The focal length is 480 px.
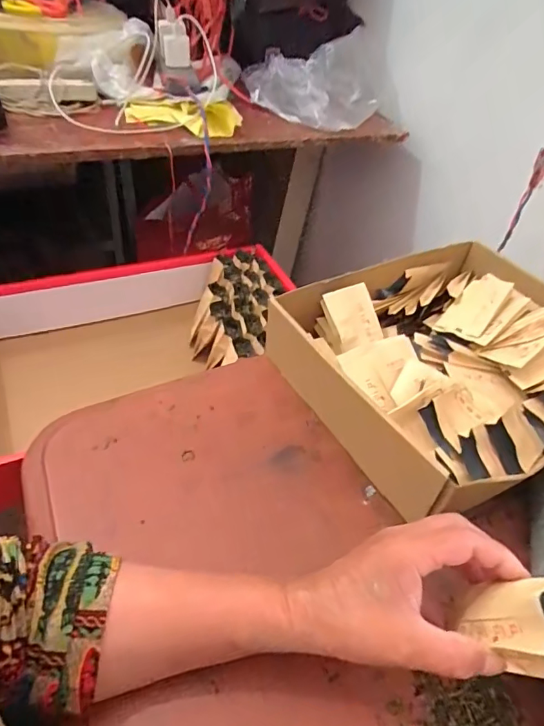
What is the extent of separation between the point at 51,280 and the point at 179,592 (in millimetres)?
577

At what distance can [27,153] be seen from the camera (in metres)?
0.62

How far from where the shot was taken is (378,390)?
0.48 metres

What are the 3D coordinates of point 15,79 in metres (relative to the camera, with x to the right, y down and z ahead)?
(-0.378, -0.418, 0.708)

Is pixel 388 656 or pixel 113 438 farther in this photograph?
pixel 113 438

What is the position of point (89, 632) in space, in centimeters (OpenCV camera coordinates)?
(-11.2, 16.6, 29.6)

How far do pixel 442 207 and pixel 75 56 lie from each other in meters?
0.74

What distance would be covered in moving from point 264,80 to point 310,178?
394mm

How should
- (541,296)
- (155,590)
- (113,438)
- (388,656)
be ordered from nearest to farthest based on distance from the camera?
(388,656)
(155,590)
(113,438)
(541,296)

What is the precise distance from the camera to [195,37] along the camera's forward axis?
81.0cm

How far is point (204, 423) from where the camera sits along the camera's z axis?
1.632 feet

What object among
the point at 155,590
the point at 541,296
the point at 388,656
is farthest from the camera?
the point at 541,296

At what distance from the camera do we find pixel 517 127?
87.6 centimetres

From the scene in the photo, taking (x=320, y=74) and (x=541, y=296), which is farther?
(x=320, y=74)

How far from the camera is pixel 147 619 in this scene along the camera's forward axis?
30.1 cm

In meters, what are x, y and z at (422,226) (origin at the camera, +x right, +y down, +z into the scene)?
(0.339, -0.307, 1.080)

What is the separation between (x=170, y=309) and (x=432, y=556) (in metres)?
0.67

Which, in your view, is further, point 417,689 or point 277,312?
point 277,312

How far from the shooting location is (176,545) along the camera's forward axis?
42.1 cm

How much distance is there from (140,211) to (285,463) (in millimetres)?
620

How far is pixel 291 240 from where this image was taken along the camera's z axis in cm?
140.5

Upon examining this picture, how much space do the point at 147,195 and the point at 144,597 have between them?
0.71m

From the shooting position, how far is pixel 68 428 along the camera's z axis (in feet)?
1.60
